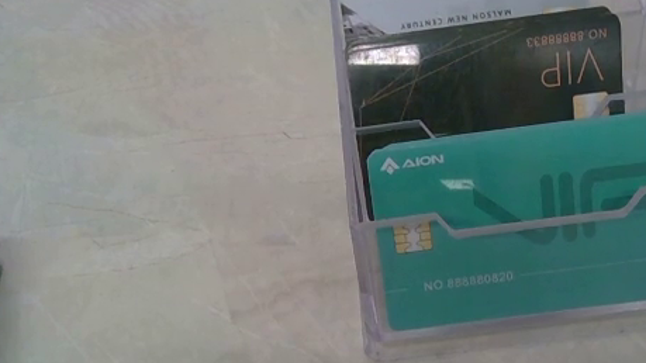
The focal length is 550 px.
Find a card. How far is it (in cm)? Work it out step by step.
Location: (531, 71)
Opposite edges: (355, 118), (621, 77)
Span in the image = √((621 − 355)² + (118 − 77)²) = 269 px
Real span ≈ 8.4 cm
Depth = focal length × real span ÷ span in the image = 550 × 8.4 ÷ 269 = 17.2 cm
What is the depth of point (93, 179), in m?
0.24
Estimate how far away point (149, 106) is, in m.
0.27
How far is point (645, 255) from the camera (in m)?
0.17
